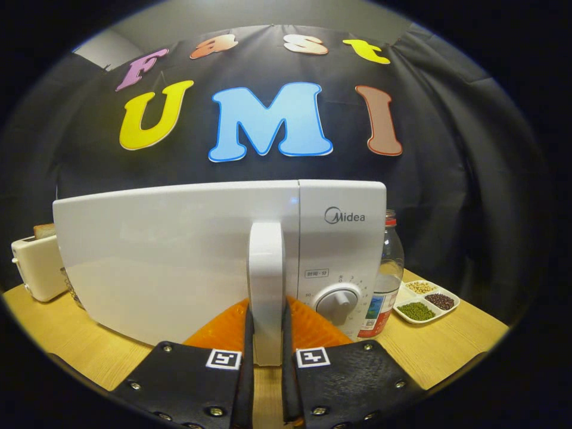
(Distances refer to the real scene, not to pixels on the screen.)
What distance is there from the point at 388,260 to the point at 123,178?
0.723 metres

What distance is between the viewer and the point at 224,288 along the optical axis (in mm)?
140

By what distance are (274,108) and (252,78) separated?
175mm

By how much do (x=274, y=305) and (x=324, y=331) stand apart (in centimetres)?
3.8

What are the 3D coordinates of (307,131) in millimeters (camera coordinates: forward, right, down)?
(488, 63, -260)

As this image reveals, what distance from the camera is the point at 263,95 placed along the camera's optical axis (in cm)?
48.0

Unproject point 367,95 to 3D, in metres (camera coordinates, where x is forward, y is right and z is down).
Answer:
(0.492, 0.284, -0.455)

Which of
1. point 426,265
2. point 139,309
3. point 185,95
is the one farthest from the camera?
point 426,265

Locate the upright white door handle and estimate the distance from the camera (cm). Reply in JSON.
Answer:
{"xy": [267, 280], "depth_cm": 11.1}

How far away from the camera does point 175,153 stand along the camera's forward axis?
18.76 inches

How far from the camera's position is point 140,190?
12.8 centimetres

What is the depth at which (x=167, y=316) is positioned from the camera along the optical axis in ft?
0.451

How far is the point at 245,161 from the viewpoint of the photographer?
488 millimetres

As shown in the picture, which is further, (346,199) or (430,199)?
(430,199)

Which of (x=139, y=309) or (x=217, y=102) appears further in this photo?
(x=217, y=102)

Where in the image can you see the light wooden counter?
[59,333]

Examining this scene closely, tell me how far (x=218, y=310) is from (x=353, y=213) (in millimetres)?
140

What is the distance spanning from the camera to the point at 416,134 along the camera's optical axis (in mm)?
513

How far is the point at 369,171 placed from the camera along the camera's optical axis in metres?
0.514
